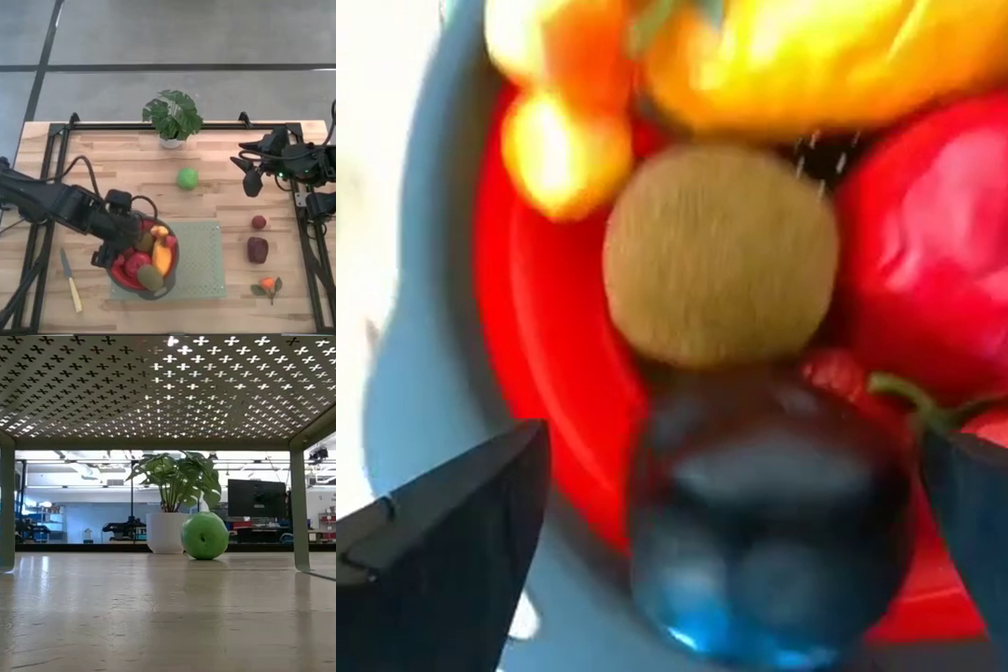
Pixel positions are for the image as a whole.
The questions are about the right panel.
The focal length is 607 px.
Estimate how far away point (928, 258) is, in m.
0.127
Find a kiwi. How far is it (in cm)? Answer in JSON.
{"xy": [719, 254], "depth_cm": 12.7}
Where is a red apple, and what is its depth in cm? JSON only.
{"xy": [1004, 235], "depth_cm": 12.2}
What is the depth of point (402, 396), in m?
0.126
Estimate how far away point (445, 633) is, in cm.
7.0
